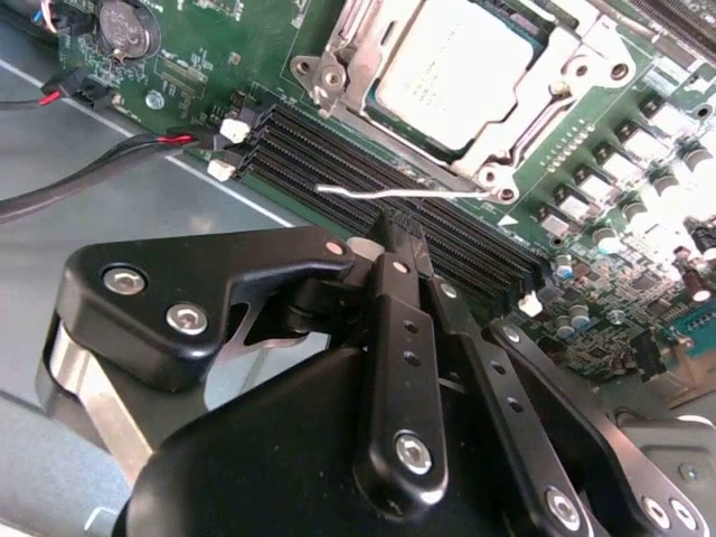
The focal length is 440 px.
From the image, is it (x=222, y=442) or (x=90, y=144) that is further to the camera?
(x=90, y=144)

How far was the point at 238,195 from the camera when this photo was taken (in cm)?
20.3

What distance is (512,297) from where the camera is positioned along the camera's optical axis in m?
0.198

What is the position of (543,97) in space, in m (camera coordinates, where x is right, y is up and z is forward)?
(0.063, 0.057, 0.148)

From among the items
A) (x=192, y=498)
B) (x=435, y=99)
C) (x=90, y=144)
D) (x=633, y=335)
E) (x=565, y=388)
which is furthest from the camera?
(x=633, y=335)

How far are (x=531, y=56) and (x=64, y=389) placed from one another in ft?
0.502

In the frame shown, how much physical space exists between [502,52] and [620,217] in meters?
0.083

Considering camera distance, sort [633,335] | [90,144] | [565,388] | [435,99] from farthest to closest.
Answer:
1. [633,335]
2. [90,144]
3. [435,99]
4. [565,388]

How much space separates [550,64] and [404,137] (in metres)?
0.055

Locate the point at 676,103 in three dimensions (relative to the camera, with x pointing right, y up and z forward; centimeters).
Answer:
(10.6, 5.4, 14.5)

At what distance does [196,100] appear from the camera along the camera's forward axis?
18.4 centimetres

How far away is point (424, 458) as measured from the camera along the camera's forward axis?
0.211ft

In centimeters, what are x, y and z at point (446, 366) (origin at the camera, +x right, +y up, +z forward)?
(2.1, -2.3, 10.2)

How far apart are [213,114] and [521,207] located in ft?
0.441

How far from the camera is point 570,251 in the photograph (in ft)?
0.620

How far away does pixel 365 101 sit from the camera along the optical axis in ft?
0.532

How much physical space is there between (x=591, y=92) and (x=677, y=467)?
139 mm

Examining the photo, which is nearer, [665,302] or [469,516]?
[469,516]

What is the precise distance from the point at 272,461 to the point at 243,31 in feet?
0.509

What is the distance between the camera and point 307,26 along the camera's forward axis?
15.6 cm

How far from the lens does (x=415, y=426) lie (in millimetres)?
69

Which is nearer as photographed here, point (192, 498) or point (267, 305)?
point (192, 498)

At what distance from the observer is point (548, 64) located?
0.460ft
